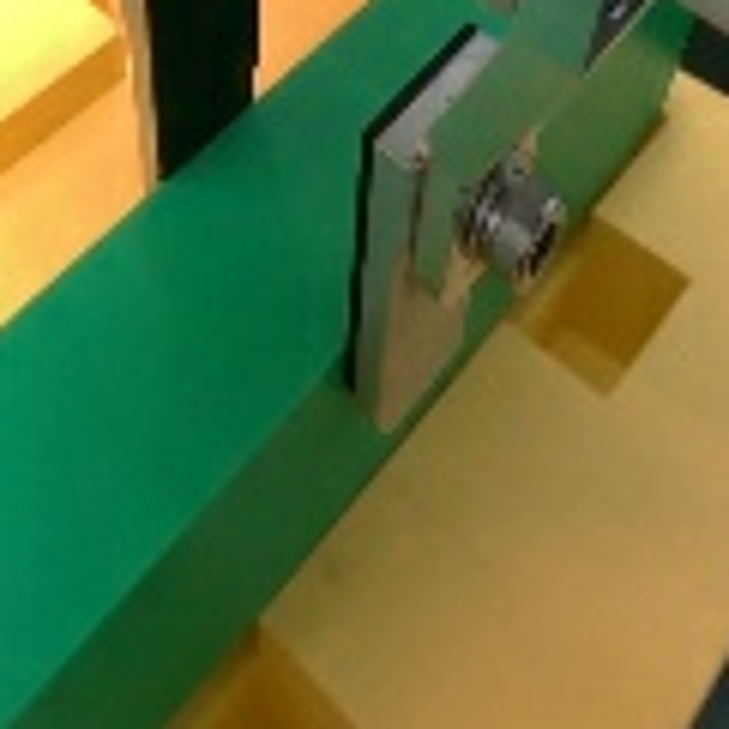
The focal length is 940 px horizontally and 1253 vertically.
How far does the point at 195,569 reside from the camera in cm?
12.2

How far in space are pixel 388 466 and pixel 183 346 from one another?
0.052 meters

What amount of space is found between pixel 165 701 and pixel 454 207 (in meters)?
0.067

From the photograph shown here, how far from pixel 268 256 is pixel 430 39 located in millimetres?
48

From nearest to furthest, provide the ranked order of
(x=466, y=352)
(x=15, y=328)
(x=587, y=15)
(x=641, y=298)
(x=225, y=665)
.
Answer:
(x=587, y=15) < (x=15, y=328) < (x=225, y=665) < (x=466, y=352) < (x=641, y=298)

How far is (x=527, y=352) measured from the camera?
7.28 inches

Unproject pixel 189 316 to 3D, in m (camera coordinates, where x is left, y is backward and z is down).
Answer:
(0.025, -0.131, -0.005)

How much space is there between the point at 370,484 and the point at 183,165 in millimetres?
53

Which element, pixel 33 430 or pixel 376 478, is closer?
pixel 33 430

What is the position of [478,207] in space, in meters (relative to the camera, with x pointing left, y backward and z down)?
(-0.013, -0.113, -0.013)

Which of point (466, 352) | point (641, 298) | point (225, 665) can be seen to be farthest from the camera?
point (641, 298)

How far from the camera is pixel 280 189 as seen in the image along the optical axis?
145 mm

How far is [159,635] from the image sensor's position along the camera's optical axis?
0.121 m

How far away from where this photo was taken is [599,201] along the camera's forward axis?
211 millimetres

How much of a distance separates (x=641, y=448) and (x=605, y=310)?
4.7 cm

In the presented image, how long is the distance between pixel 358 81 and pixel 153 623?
0.078 m

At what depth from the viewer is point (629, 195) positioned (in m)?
0.211

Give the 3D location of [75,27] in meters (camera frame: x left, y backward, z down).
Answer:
(0.072, -0.232, -0.063)

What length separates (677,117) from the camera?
8.91 inches

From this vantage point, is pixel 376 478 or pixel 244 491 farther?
pixel 376 478

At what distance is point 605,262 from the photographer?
212 mm

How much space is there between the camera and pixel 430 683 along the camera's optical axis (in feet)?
0.484
